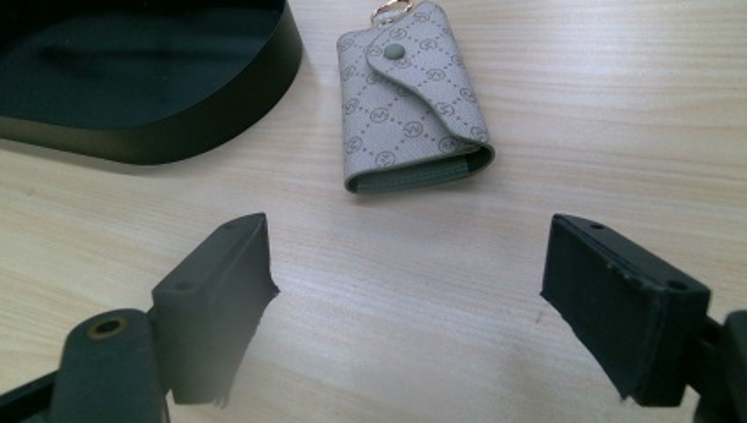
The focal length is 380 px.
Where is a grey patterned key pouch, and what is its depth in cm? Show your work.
Pixel: (416, 143)
Edges: (343, 118), (470, 82)
Span in pixels = √((470 - 343)² + (118 - 82)²) = 132 px
Actual span ≈ 6.0 cm
Distance = focal length · actual span / span in pixels = 380 · 6.0 / 132 = 17.3 cm
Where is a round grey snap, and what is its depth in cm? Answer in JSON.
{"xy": [395, 50], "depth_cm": 18.4}
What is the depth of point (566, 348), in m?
0.130
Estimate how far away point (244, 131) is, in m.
0.216
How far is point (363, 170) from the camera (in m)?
0.162
